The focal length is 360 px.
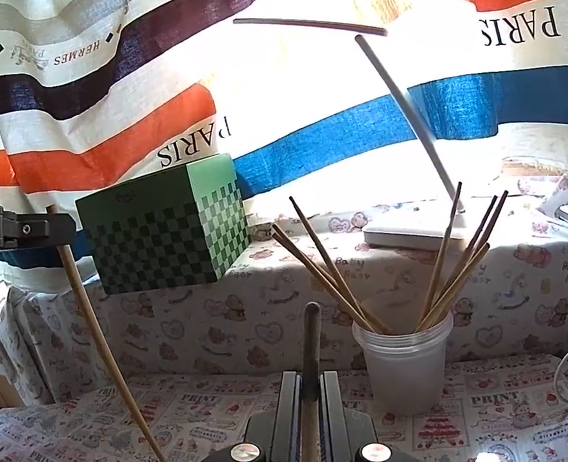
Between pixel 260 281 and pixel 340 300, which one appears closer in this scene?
pixel 340 300

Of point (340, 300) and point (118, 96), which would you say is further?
point (118, 96)

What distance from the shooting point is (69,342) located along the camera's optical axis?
0.515m

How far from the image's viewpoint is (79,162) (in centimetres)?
46.1

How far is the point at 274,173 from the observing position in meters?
0.498

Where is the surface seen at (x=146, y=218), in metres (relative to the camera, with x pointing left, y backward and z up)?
(0.154, -0.382, 0.018)

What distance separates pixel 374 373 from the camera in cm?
31.9

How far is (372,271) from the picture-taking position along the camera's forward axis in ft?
1.209

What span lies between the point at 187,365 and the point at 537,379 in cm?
44.7

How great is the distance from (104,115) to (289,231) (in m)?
0.306

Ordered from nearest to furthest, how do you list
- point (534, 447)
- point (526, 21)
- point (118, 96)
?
point (534, 447), point (526, 21), point (118, 96)

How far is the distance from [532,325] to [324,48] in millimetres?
420

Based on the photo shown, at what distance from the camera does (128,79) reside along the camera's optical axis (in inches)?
15.97

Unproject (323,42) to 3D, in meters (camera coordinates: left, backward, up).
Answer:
(-0.045, -0.408, 0.240)

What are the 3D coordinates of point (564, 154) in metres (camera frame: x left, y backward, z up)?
(-0.292, -0.291, 0.096)

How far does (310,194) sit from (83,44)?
44.2 centimetres

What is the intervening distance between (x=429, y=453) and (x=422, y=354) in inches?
3.64

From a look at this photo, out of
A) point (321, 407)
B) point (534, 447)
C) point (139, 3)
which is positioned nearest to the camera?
point (321, 407)

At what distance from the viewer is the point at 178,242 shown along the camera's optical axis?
383mm

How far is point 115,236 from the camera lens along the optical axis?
0.400 metres

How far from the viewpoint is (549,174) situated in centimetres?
42.0

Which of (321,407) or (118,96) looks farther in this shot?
(118,96)

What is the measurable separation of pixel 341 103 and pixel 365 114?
0.110ft
